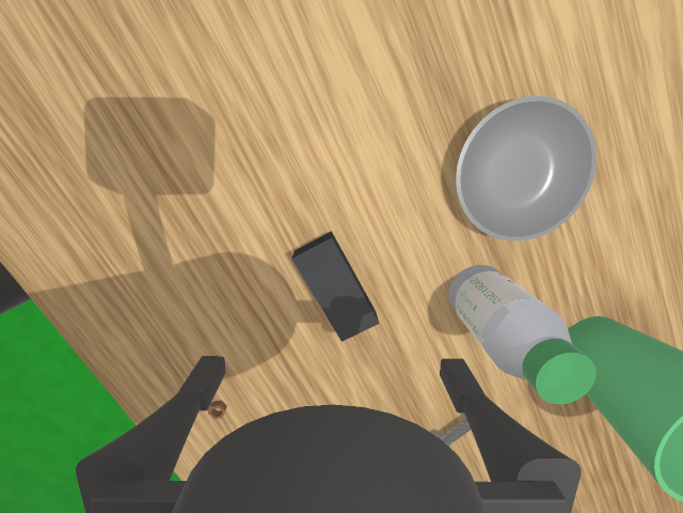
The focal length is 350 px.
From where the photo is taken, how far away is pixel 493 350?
206mm

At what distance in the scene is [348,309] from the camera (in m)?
0.259

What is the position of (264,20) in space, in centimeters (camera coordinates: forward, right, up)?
(22.2, -4.8, 14.7)

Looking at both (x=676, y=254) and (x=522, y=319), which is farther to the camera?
(x=676, y=254)

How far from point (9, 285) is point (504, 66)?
481 mm

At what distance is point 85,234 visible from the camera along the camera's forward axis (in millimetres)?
258

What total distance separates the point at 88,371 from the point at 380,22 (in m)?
1.352

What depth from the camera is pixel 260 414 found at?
30.8 cm

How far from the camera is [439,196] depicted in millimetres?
257

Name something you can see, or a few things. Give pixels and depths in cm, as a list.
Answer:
- bowl [526,168]: 24.9 cm
- bottle [521,333]: 19.3 cm
- cup [638,393]: 21.4 cm
- block [335,286]: 25.3 cm
- nut [217,413]: 30.3 cm

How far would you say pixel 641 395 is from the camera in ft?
0.695

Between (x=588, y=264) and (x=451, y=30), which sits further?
(x=588, y=264)

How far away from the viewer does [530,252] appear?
0.892ft

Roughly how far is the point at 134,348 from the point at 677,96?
1.440ft

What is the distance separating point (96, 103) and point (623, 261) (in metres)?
0.398

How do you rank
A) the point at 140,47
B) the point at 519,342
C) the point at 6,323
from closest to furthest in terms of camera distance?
the point at 519,342
the point at 140,47
the point at 6,323

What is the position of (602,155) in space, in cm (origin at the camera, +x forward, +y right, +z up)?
(25.2, 18.6, 7.2)

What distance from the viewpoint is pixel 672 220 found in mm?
268
